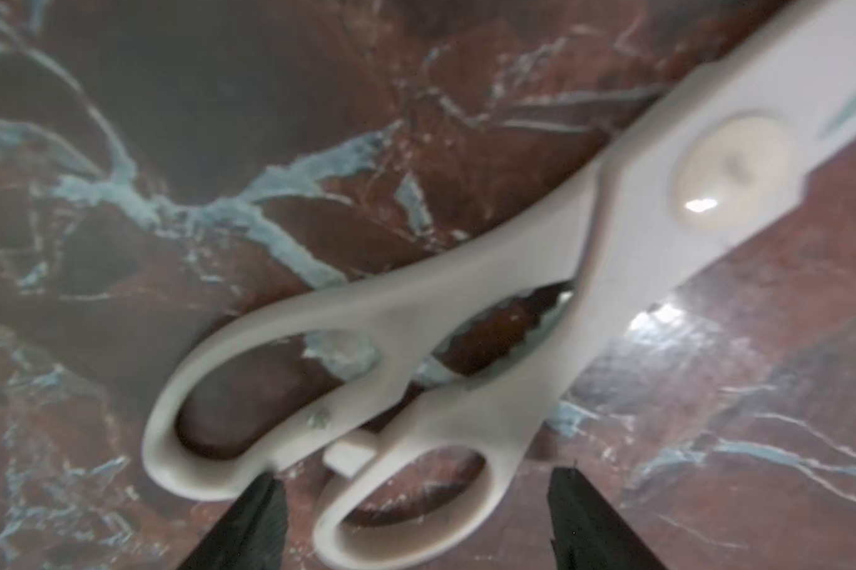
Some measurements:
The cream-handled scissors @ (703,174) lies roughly 81 mm from the fingertips.
